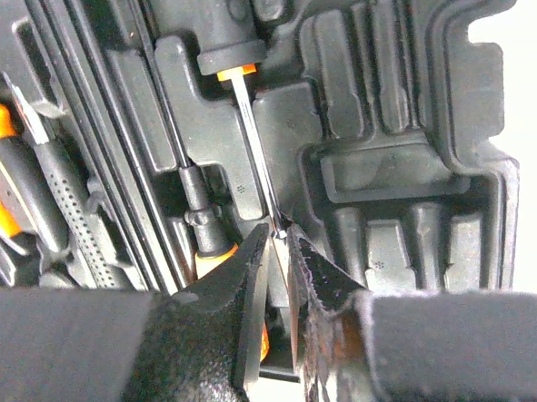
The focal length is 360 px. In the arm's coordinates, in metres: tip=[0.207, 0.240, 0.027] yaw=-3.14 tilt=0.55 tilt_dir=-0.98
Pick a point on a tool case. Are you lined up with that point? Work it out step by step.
Tool case: pixel (378, 106)
Going straight down, the gripper lands at: (277, 232)
Offset right in the picture ≈ 0.034 m
Offset up in the picture ≈ 0.053 m
Picture right, in the arm's axes = (cos(yaw), sin(yaw)) = (cos(-3.14), sin(-3.14)) = (-1.000, -0.002)
Picture up, in the arm's axes = (-sin(yaw), cos(yaw)) = (0.002, -1.000)
Move = offset right · picture right + offset up · picture up = 0.034 · (-1.000, -0.002) + 0.053 · (0.002, -1.000) = (-0.034, -0.053) m
New position = tip + move = (0.207, 0.240) + (-0.034, -0.053) = (0.173, 0.187) m
Distance to move = √((-0.034)² + (-0.053)²) = 0.063 m
Lined up (within 0.02 m)? 0.063 ≥ 0.02, so no
